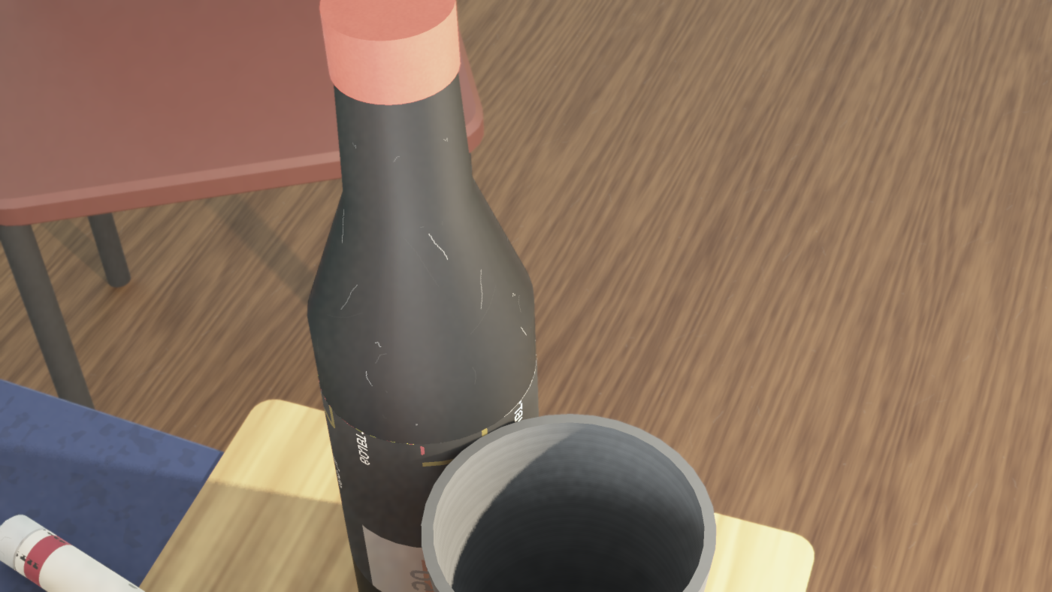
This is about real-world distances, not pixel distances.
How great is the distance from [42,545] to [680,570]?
22.1 cm

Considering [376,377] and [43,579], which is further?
[43,579]

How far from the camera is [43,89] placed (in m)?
1.347

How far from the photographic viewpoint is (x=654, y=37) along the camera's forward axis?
216.8cm

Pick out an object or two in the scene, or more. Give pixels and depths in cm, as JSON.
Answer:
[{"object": "bottle", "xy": [410, 285], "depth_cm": 36.5}]

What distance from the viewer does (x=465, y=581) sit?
1.341 feet

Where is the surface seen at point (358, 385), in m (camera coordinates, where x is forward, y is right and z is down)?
(0.382, -0.042, 0.023)

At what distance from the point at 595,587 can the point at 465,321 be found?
0.108 metres

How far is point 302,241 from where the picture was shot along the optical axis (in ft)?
6.162

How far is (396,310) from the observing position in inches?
14.49

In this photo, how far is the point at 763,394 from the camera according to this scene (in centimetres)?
167.6

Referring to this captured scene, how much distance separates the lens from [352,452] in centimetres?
40.7

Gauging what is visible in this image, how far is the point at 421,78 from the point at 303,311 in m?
1.480

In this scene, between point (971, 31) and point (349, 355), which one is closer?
point (349, 355)

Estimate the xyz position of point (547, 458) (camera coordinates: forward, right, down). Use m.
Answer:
(0.406, 0.006, 0.044)

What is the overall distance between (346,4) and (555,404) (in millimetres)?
1356

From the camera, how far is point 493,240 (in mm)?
376
